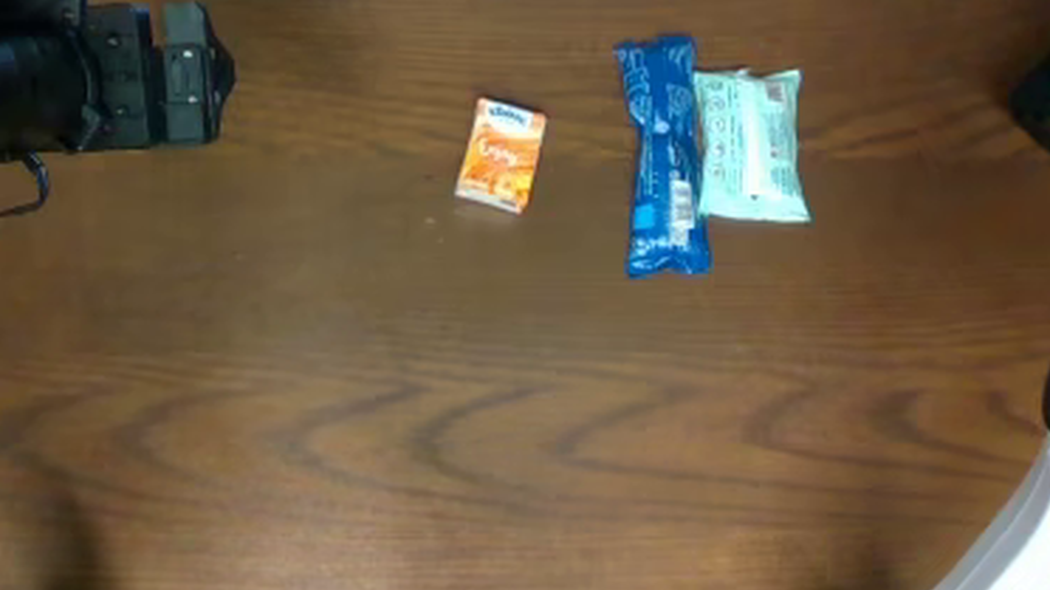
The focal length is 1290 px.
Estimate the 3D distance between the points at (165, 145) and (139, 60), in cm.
4.4
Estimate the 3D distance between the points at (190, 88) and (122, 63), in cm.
3.3
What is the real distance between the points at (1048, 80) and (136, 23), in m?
0.616
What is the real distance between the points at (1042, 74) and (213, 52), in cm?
56.5
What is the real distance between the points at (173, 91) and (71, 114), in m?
0.049
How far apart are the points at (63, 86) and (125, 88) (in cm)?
3.2
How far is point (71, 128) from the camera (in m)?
0.578
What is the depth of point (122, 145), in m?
0.583
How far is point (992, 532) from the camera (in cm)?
63.5
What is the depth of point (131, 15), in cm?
57.2
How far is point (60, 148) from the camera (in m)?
0.594
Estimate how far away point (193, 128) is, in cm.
59.3
